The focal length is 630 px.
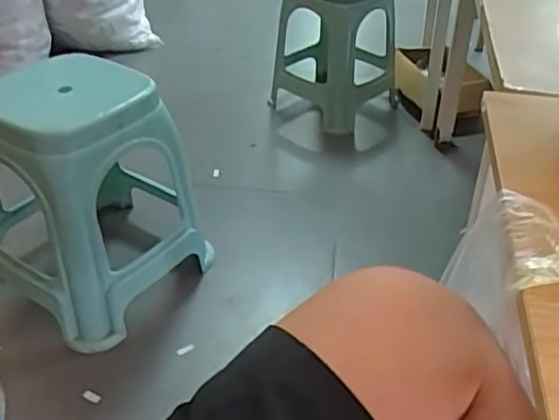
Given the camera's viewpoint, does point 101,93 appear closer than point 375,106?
Yes

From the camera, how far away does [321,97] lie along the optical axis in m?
2.219

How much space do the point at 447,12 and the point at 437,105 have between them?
0.414m

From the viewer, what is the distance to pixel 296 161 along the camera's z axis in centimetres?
210.1

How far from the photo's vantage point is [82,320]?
4.328ft

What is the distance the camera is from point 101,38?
98.59 inches

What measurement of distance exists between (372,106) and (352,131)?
0.209 metres

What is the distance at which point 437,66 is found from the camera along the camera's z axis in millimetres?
2367

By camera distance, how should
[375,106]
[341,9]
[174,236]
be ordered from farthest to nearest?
[375,106], [341,9], [174,236]

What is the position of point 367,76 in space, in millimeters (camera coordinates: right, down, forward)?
(354, -537, 2496)

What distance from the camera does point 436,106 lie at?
2290 mm

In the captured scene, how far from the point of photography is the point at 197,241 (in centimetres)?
154.8

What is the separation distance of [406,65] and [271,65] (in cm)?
53.9

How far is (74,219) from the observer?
4.071 ft

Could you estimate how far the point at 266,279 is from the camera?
63.70 inches

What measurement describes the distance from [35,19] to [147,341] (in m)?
1.182

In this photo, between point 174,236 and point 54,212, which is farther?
point 174,236

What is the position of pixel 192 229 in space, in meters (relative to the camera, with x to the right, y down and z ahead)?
(-0.206, 0.047, 1.525)

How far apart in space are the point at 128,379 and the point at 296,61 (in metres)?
1.485

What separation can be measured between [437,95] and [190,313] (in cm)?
129.1

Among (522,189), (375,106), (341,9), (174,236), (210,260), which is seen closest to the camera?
(522,189)

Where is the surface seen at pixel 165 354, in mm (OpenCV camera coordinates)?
(-243, 310, 1389)

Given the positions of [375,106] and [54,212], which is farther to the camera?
[375,106]
